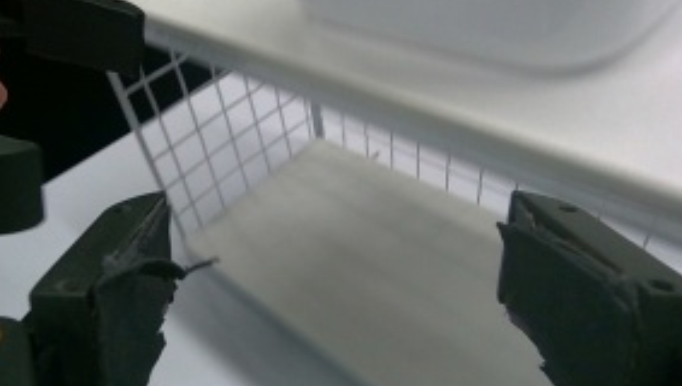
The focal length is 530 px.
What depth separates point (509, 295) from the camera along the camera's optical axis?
0.100 meters

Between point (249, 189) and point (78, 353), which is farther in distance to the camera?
point (249, 189)

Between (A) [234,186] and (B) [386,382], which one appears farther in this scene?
(A) [234,186]

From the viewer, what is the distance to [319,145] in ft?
1.476

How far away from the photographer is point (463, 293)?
0.324 meters

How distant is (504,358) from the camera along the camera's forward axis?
0.290 m

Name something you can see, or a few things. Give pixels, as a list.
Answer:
- board (553,126)

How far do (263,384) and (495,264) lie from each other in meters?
0.161

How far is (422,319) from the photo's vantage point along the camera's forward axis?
31.4cm

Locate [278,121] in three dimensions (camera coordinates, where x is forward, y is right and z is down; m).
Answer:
(0.503, -0.061, -0.068)

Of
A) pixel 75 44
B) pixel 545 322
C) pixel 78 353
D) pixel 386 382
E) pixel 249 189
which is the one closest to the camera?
pixel 78 353

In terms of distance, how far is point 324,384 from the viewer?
0.307m

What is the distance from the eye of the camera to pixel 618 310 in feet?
0.237

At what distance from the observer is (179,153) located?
19.26 inches

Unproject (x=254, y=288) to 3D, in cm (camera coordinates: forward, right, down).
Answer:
(34.6, -5.8, 6.4)

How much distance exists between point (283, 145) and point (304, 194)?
0.271ft

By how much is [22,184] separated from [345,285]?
0.822ft
